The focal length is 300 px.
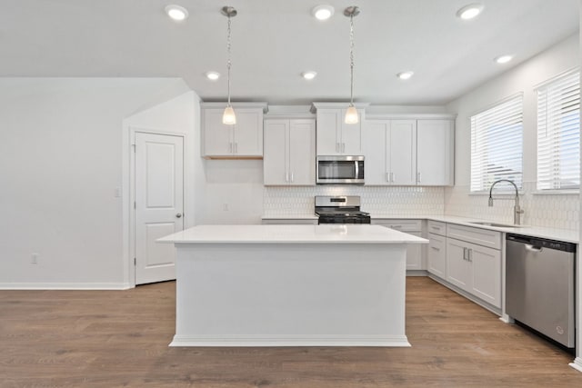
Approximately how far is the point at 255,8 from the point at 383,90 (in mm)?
2313

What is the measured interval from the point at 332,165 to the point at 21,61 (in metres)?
3.80

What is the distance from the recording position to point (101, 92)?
145 inches

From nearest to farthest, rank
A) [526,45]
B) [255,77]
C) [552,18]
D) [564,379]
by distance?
[564,379] < [552,18] < [526,45] < [255,77]

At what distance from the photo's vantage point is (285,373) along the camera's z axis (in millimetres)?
1949

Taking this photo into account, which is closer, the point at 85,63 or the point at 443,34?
the point at 443,34

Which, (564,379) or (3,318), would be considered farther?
(3,318)

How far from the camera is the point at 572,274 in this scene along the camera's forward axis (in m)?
2.08

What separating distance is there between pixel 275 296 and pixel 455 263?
2353mm

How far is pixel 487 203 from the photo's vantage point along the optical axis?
3.62m

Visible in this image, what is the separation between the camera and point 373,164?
443cm

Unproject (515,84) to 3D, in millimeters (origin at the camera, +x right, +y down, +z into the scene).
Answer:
(2440, -1188, 3256)

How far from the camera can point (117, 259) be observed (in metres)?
3.73

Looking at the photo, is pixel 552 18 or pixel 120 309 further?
pixel 120 309

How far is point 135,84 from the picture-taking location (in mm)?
3695

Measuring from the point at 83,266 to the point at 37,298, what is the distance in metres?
0.52

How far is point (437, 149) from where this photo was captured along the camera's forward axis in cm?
443

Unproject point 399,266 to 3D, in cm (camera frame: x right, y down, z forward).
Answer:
(83, 56, 229)

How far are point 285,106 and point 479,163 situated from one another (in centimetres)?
282

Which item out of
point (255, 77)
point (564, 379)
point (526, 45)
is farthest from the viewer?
point (255, 77)

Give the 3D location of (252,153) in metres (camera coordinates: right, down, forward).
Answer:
(-0.56, -0.59, 4.32)

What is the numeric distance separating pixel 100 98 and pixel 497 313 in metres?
4.97

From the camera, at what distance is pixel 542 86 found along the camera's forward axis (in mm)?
2910
